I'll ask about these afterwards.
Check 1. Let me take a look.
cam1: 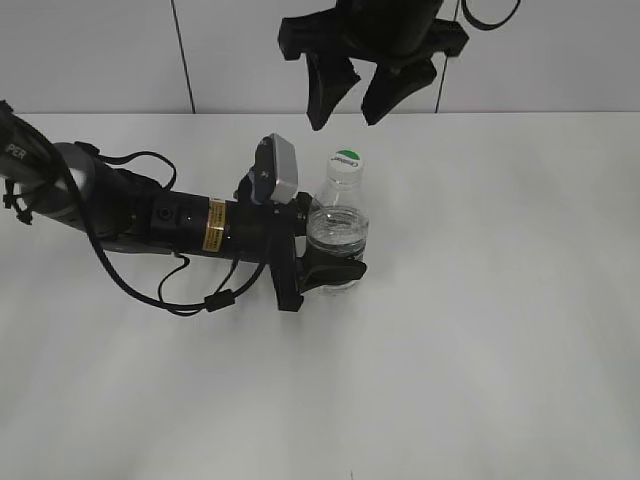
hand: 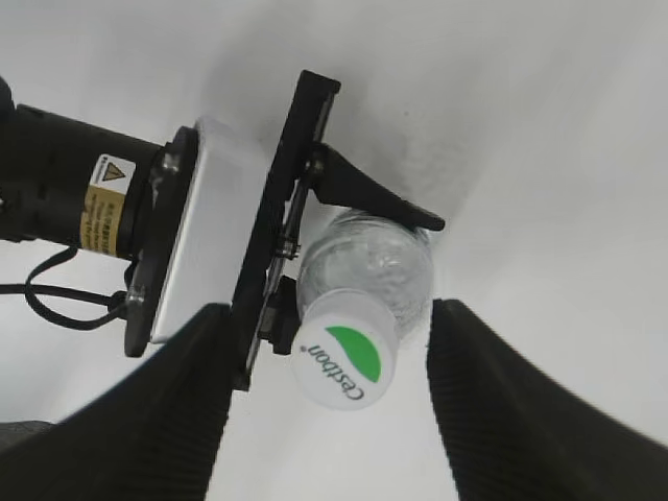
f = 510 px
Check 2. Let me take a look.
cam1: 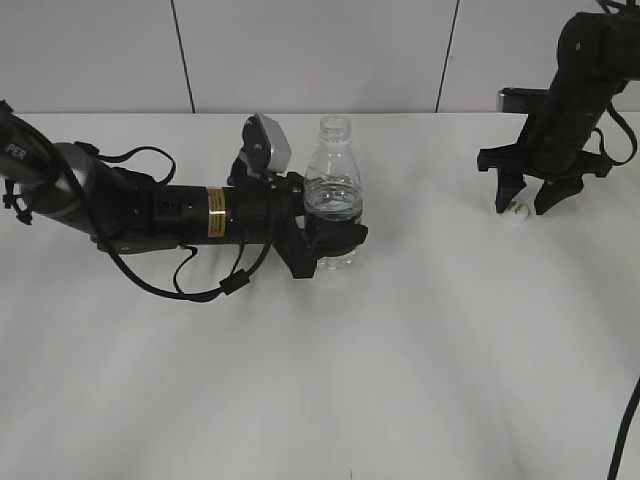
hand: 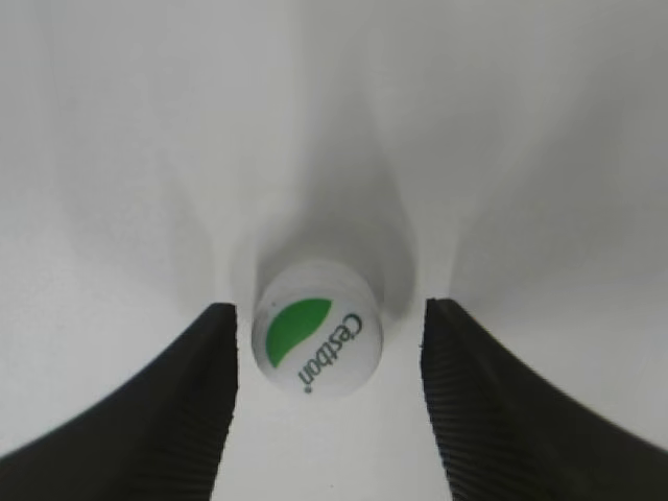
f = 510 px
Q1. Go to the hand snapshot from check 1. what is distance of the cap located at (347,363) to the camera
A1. 15.7 centimetres

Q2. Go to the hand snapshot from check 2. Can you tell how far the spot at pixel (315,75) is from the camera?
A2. 14.3 centimetres

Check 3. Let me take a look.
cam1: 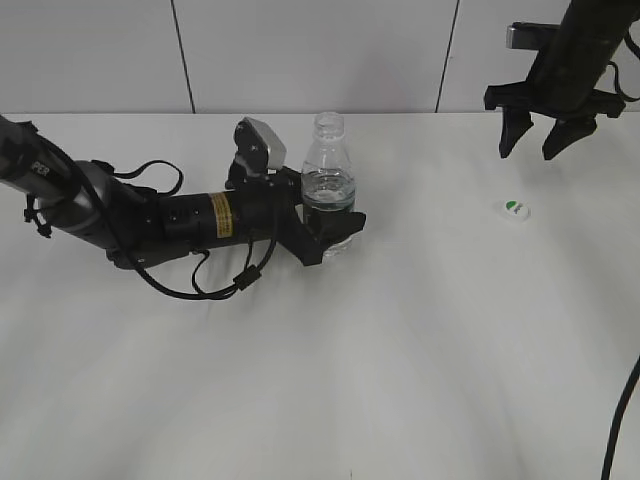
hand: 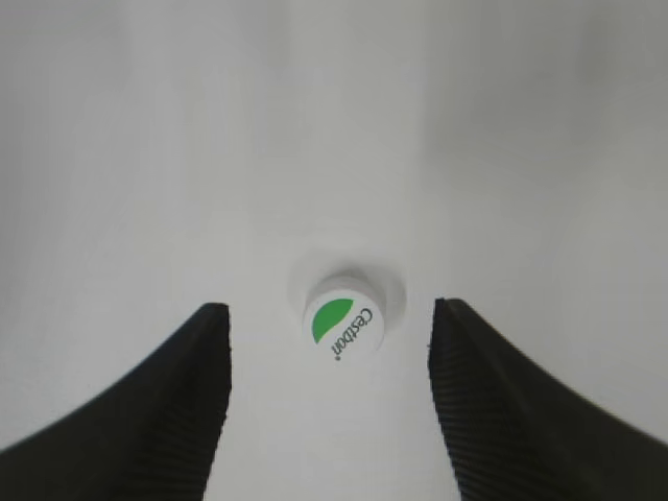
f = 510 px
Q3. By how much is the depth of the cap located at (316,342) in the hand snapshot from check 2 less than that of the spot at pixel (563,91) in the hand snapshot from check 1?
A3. 20.4 centimetres

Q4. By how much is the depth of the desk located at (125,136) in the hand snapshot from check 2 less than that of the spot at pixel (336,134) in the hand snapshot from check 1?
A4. 19.2 centimetres

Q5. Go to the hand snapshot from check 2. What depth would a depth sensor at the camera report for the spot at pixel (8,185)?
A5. 15.7 centimetres

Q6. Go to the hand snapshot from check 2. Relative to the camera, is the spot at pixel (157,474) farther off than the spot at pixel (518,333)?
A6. no

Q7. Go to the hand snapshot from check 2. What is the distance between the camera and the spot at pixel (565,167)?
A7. 14.2 centimetres

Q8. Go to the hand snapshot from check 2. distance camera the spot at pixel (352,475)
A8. 16.9 centimetres

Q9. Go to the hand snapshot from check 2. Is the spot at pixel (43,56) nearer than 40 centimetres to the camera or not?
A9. yes

